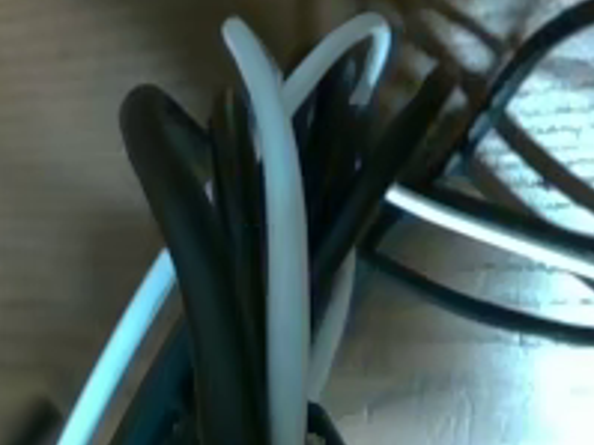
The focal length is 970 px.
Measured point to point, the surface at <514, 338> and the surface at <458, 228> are 3.0 centimetres apart.
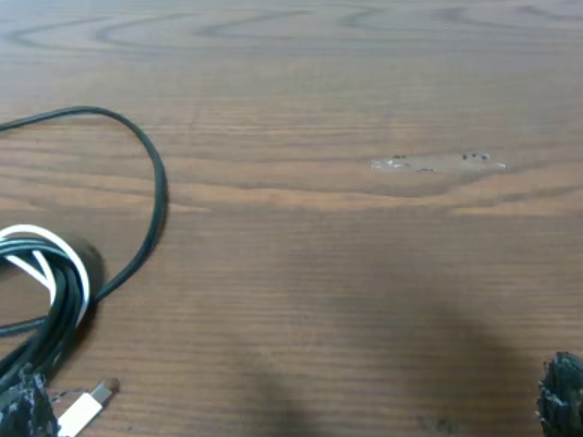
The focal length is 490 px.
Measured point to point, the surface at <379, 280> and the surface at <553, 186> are 13.1 centimetres apart.
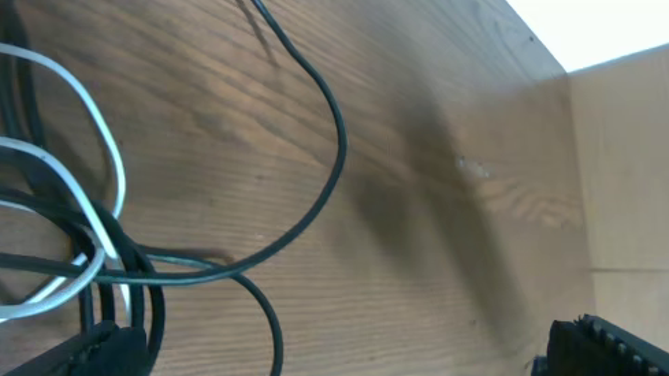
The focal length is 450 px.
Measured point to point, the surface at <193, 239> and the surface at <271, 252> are 5.1 centimetres apart.
